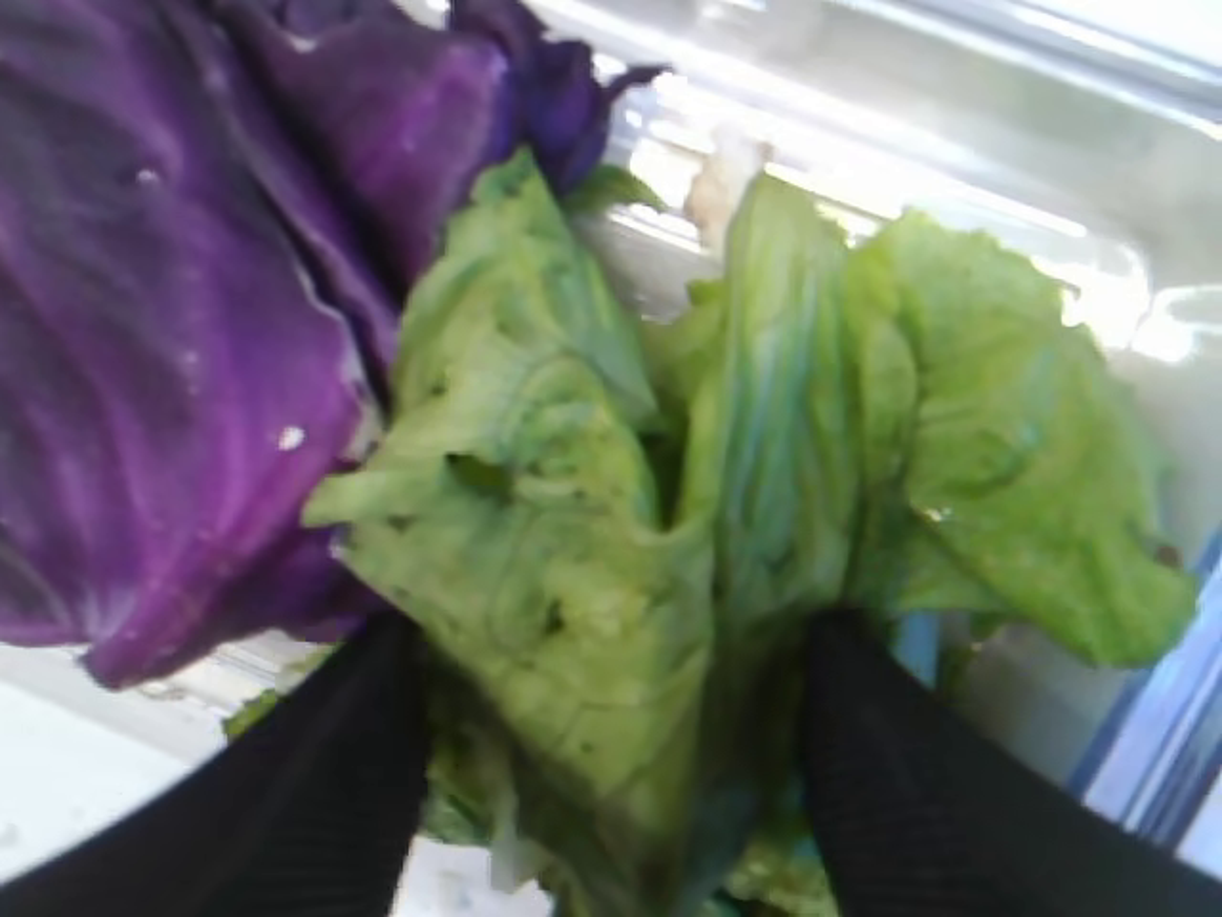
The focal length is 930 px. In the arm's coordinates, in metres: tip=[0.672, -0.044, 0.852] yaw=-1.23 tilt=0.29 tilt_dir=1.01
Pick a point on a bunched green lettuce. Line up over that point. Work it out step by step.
Bunched green lettuce: at (631, 554)
Spot straight below the gripper: (615, 687)
Gap right in the picture ≈ 0.005 m
Gap up in the picture ≈ 0.024 m
Picture right, in the arm's axes = (cos(yaw), sin(yaw)) = (cos(-1.23), sin(-1.23)) = (0.334, -0.942)
Picture up, in the arm's axes = (-sin(yaw), cos(yaw)) = (0.942, 0.334)
Move = gap right × picture right + gap up × picture up = 0.005 × (0.334, -0.942) + 0.024 × (0.942, 0.334) = (0.024, 0.003) m
Target = tip + move = (0.672, -0.044) + (0.024, 0.003) = (0.696, -0.041) m
Distance to move = √(0.024² + 0.003²) = 0.024 m
Lined up before the move (within 0.02 m)? 0.024 ≥ 0.02, so no
